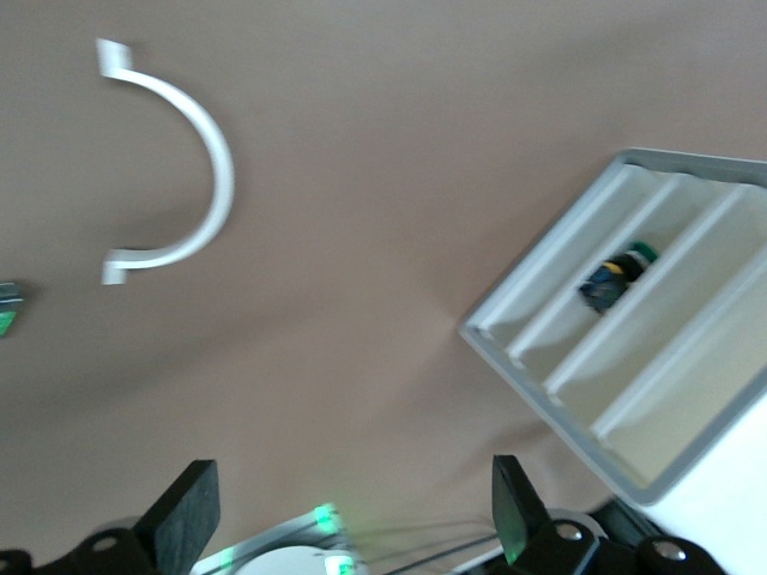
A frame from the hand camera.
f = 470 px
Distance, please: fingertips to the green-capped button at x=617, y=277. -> around 375 millimetres
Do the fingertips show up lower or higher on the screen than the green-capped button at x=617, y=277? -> lower
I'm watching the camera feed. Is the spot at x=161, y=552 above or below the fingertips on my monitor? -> below
